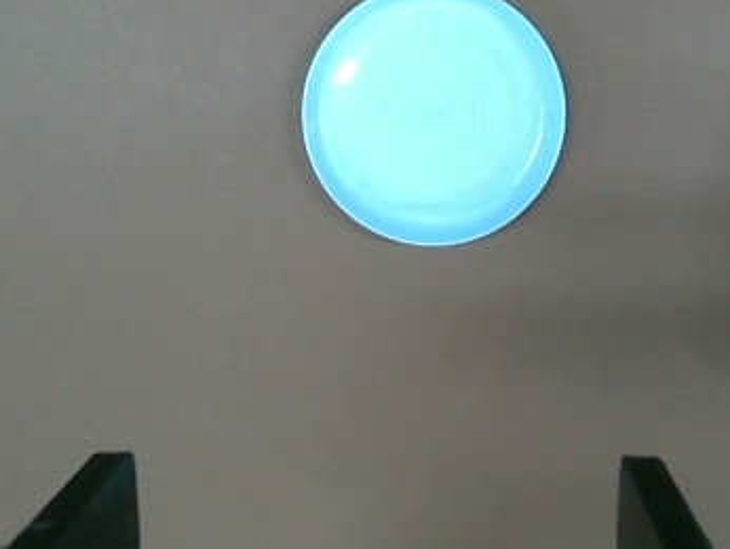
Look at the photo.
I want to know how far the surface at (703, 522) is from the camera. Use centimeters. 63.7 centimeters
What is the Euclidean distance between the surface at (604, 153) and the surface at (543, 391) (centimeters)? 18.6 centimeters
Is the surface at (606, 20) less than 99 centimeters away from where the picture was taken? Yes
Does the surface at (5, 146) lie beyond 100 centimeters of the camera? No
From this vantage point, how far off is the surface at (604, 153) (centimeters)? 58.6 centimeters
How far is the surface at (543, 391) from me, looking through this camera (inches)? 24.6 inches
